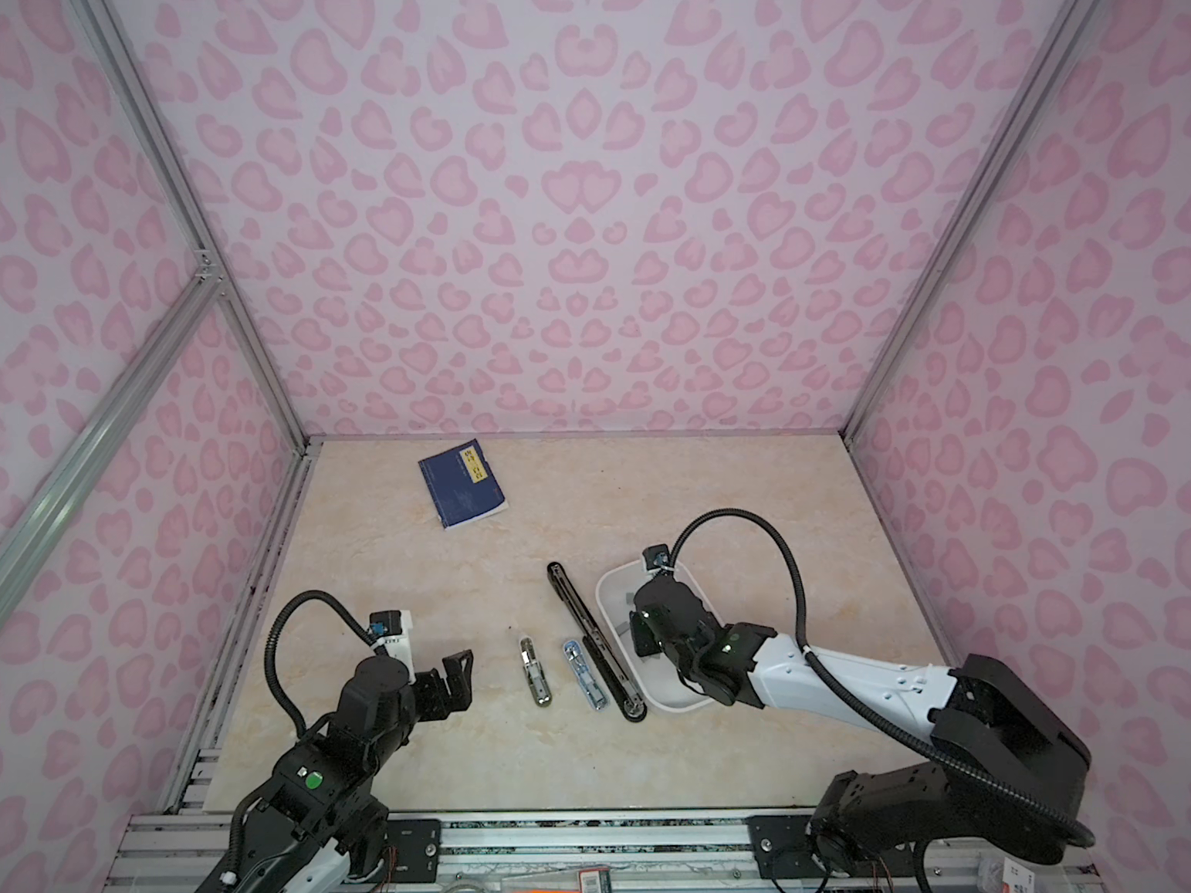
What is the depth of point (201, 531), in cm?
95.4
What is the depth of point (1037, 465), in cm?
81.9
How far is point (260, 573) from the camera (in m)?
1.07
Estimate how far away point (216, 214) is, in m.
0.91
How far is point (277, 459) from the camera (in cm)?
120.5
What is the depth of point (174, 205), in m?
0.86
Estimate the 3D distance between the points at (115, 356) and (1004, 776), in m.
1.05
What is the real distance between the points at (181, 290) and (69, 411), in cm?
28.7
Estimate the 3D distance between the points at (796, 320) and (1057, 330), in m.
0.38
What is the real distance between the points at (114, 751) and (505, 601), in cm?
56.8
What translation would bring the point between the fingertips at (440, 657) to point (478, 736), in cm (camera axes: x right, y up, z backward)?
4.9, -12.6, -3.6
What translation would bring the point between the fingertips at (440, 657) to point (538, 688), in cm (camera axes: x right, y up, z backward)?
13.7, -6.7, -6.8
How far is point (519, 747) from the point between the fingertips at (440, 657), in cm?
17.8
